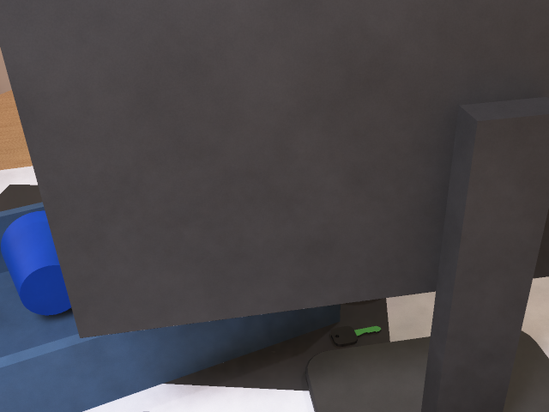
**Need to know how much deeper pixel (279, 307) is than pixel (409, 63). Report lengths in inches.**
2.9 in

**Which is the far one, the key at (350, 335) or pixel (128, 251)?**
The key at (350, 335)

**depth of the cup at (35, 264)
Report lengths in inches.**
23.0 in

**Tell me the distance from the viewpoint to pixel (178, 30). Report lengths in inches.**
12.1 in

